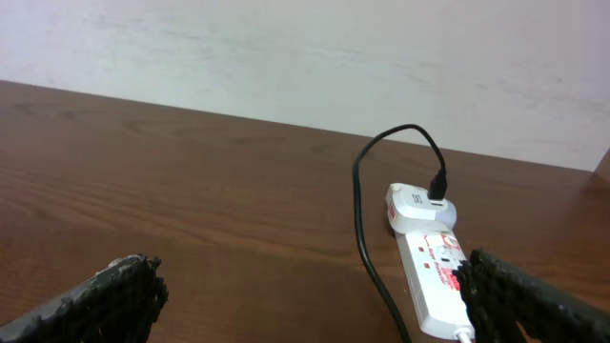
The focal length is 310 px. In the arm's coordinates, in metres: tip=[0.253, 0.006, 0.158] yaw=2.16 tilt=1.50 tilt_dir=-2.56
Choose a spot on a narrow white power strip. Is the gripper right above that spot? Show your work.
Narrow white power strip: pixel (422, 218)
Where the gripper would land: below the image
Error right in the image: about 0.145 m
Error up in the image: about 0.210 m
Image right, in the arm's axes = (cos(yaw), sin(yaw)) = (cos(2.16), sin(2.16)) = (-0.556, 0.831)
Image up, in the arm's axes = (-sin(yaw), cos(yaw)) = (-0.831, -0.556)
Move = error right * image right + error up * image up = 0.145 * (-0.556, 0.831) + 0.210 * (-0.831, -0.556) = (-0.255, 0.004) m
Target = tip + move = (0.253, 0.006) + (-0.255, 0.004) = (-0.002, 0.010) m
Length of the move = sqrt((-0.255)^2 + 0.004^2) = 0.255 m
Lined up (within 0.02 m)? 0.255 >= 0.02, so no
